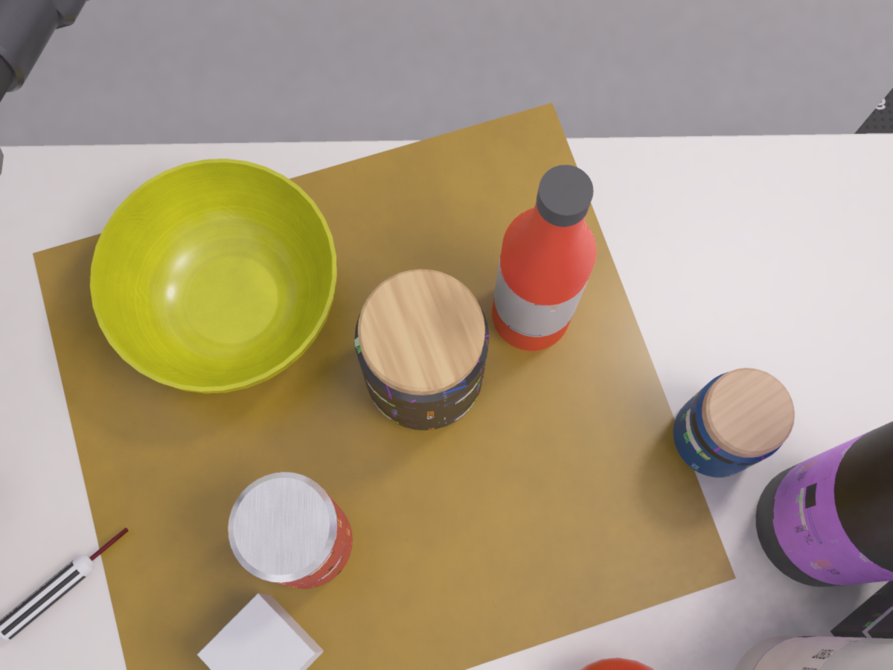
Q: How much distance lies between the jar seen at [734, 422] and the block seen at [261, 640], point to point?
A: roughly 0.337 meters
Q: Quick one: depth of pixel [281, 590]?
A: It's roughly 0.729 meters from the lens.
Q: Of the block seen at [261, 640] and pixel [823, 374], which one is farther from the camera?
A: Probably pixel [823, 374].
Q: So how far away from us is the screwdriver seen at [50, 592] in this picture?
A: Roughly 0.714 meters from the viewpoint.
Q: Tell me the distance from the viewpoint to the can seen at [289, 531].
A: 0.620 meters or so.
